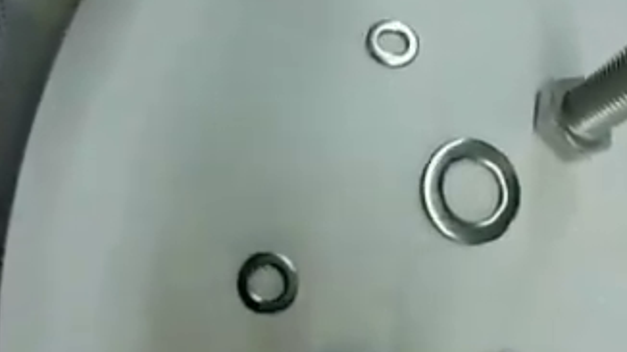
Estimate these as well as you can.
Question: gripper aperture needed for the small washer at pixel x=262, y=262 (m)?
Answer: About 0.02 metres.

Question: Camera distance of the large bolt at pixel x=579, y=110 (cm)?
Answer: 11 centimetres from the camera.

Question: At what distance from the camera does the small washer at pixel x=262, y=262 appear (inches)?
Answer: About 5 inches from the camera.

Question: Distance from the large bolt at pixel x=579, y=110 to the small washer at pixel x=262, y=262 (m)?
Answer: I get 0.12 metres.

